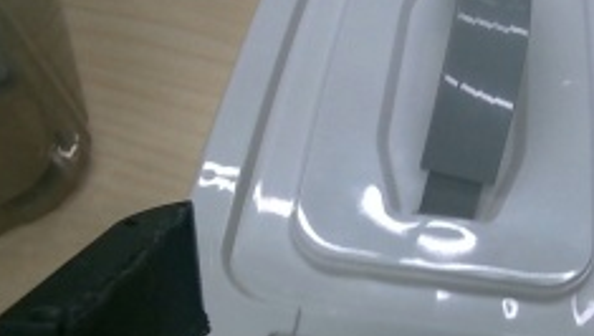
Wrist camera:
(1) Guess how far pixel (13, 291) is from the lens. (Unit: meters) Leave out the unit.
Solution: 0.197
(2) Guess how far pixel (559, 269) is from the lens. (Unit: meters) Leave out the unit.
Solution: 0.157
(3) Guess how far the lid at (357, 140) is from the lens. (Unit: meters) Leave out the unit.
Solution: 0.206
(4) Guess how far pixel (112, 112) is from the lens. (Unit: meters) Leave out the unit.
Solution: 0.234
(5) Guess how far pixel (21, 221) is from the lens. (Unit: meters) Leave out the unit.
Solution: 0.212
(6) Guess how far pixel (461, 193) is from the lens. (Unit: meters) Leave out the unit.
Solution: 0.172
